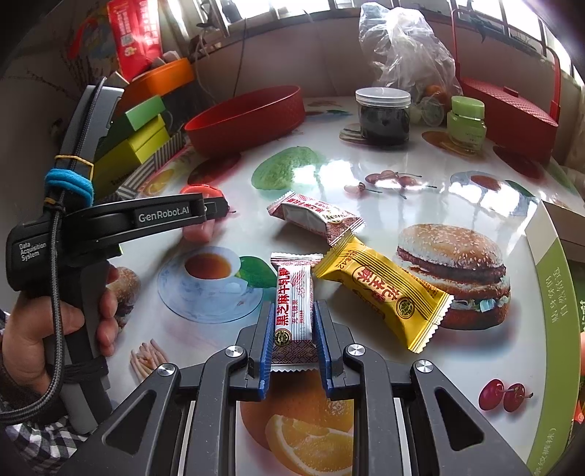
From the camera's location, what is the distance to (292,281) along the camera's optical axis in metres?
0.125

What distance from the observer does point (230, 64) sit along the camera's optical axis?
421 millimetres

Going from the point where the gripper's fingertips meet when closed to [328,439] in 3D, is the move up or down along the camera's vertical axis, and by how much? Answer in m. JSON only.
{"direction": "down", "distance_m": 0.060}

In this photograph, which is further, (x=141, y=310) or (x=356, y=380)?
(x=141, y=310)

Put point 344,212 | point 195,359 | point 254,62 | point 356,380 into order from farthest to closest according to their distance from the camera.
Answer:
point 254,62 > point 344,212 > point 195,359 > point 356,380

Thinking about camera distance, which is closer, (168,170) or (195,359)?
(195,359)

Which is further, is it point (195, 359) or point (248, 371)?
point (195, 359)

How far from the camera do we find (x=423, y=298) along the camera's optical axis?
10.0 cm

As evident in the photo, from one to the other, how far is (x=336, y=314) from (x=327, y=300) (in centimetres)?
1.1

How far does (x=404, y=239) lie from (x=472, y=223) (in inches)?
2.66

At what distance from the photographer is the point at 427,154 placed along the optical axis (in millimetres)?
206

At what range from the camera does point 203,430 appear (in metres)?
0.041

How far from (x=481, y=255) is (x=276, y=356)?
0.153 metres

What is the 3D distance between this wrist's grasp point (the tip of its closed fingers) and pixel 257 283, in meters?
0.037

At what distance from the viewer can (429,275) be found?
0.408 feet

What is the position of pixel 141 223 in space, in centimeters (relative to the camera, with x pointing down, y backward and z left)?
(-1.2, -9.1, 7.3)

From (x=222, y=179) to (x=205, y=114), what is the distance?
244 millimetres

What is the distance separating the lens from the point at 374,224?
0.162 meters

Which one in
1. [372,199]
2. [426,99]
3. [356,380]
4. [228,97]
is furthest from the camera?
[228,97]

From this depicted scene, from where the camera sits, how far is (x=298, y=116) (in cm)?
31.5

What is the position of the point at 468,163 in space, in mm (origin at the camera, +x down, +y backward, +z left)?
(-98, -184, -202)

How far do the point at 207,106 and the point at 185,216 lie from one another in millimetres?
577

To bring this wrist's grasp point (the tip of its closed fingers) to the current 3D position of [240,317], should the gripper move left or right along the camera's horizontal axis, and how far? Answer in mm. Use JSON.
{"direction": "left", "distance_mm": 35}

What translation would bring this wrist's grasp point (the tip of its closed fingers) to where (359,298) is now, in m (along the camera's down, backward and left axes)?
(-0.007, 0.000, -0.040)

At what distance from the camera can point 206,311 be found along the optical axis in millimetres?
148

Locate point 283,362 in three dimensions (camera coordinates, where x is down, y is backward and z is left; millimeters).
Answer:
(56, -102, 4)

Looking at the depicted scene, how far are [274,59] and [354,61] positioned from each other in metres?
0.188
